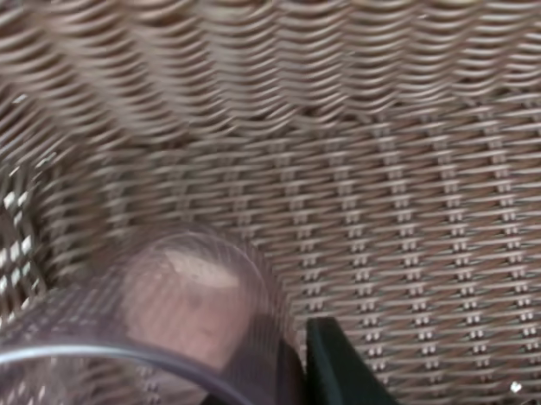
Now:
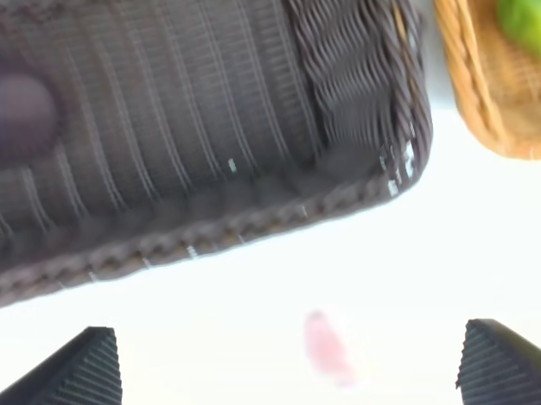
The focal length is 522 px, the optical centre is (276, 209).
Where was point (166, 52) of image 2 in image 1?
[438, 217]
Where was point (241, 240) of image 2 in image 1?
out of view
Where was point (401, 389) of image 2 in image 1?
out of view
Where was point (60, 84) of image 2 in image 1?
[281, 247]
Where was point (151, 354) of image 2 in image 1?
out of view
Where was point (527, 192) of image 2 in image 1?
out of view
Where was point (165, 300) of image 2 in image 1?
out of view
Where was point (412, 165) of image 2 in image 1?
out of view
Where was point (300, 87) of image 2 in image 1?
out of view
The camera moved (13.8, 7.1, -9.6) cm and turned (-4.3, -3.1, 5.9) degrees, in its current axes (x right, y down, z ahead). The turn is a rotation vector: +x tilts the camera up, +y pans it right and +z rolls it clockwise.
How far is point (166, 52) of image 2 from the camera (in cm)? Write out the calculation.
In image 1: (438, 217)
Lens distortion: small
Corrected for the turn = (438, 217) rotated by (4.3, 3.1, -5.9) degrees = (468, 159)
Disparity in x = 468 - 166 = 302 px
Pixels from centre = 468 - 276 = 192 px
Depth = (focal length * move right - pixels from centre * move ahead) / disparity = (522 * 13.8 - 192 * (-9.6)) / 302 = (7203.6 - (-1843.2)) / 302 = 9046.8 / 302 = 30.0 cm
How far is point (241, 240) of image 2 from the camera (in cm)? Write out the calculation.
In image 1: out of view, so can't triangulate
Estimated depth: about 21.3 cm
